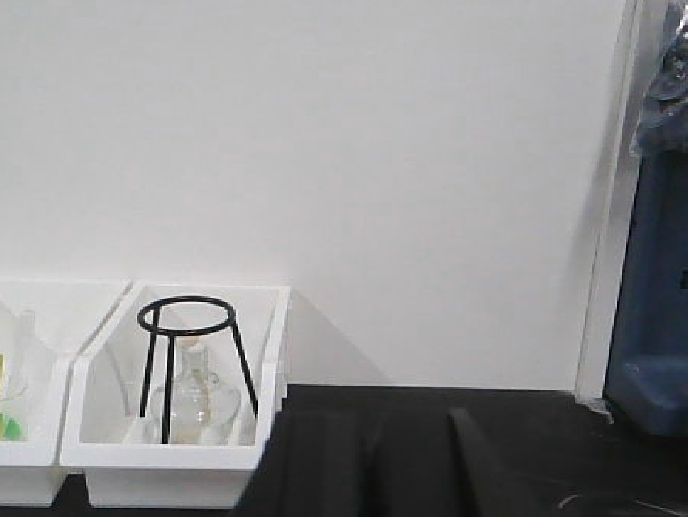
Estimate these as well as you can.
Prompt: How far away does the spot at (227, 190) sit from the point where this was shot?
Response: about 29.5in

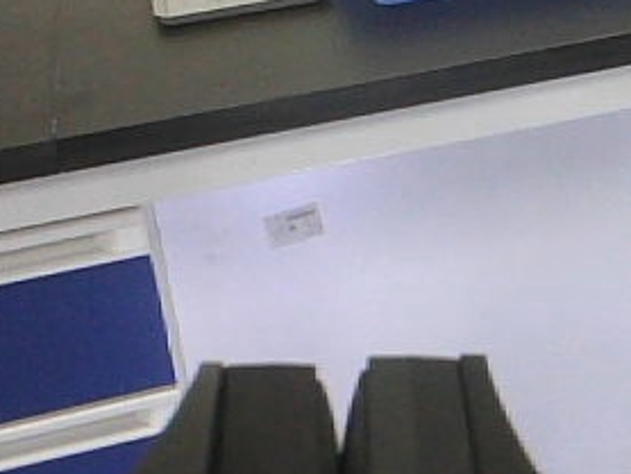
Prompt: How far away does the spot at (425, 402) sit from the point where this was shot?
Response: about 4.2in

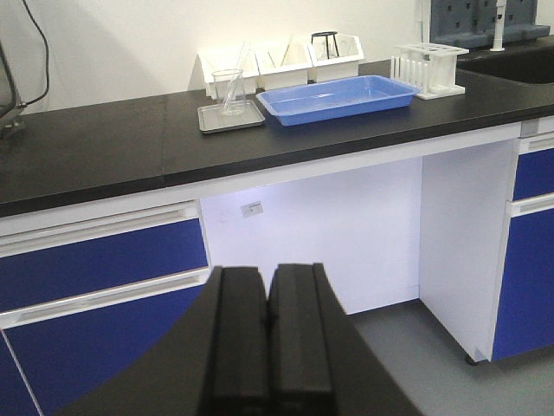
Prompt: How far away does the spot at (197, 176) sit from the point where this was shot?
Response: about 29.0in

